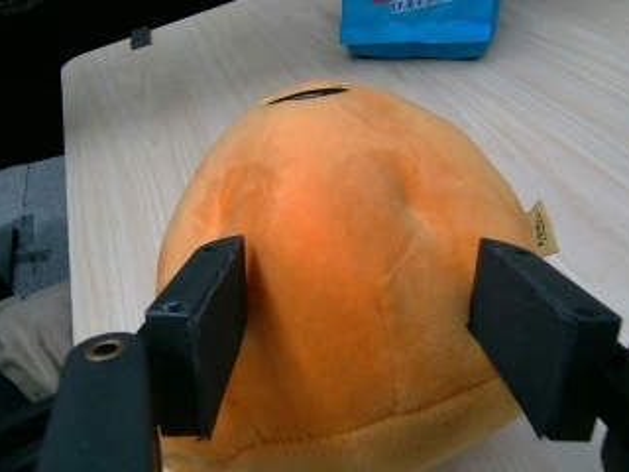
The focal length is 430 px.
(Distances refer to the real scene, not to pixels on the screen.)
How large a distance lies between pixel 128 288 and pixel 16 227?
1390 mm

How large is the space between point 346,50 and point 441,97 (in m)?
0.108

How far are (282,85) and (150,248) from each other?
17.3cm

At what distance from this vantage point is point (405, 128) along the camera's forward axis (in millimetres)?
130

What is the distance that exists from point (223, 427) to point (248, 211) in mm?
51

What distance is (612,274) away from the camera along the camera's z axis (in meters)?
0.189

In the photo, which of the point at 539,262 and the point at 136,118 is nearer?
the point at 539,262

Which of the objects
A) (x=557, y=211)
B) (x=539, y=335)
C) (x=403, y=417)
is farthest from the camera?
(x=557, y=211)

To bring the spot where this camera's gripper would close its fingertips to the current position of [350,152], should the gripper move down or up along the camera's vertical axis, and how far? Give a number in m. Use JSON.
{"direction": "up", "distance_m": 0.027}

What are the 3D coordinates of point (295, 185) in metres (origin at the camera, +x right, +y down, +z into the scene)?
(-0.004, -0.012, 0.099)

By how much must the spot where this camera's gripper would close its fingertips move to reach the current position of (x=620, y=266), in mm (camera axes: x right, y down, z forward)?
(128, 7, 78)

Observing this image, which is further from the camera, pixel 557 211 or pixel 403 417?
pixel 557 211

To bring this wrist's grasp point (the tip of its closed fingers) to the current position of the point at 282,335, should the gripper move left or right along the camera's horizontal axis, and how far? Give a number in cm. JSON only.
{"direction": "left", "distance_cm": 1.7}

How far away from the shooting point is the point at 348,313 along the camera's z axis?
0.304 ft

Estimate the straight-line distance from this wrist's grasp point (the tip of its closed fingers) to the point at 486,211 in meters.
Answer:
0.040

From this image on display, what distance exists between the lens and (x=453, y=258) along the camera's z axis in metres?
0.100

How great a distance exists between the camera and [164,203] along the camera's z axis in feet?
0.894

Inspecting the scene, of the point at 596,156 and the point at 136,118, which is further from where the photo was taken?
the point at 136,118

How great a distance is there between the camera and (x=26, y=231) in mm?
1322

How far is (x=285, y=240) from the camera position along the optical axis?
9.6 centimetres

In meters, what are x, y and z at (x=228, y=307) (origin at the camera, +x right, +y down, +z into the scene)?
(-0.017, 0.014, 0.084)

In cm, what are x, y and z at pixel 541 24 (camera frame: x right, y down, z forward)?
(18.1, -16.9, 33.6)

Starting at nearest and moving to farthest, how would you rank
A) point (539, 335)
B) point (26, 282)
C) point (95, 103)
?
1. point (539, 335)
2. point (95, 103)
3. point (26, 282)

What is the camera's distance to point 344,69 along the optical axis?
342 millimetres

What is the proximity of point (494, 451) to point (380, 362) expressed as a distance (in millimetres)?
93

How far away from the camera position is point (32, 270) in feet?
3.966

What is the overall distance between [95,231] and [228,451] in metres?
0.213
